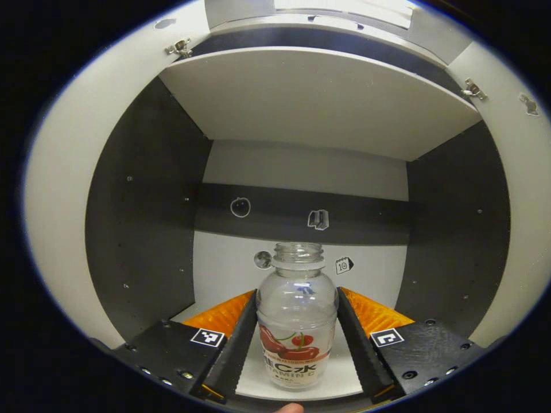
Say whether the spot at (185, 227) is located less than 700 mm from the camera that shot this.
Yes

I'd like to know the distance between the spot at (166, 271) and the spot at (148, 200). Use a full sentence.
A string stretched from the spot at (166, 271) to the spot at (148, 200) would measure 136 mm.

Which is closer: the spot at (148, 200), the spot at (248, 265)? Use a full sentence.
Of the spot at (148, 200) and the spot at (248, 265), the shallower in depth is the spot at (148, 200).

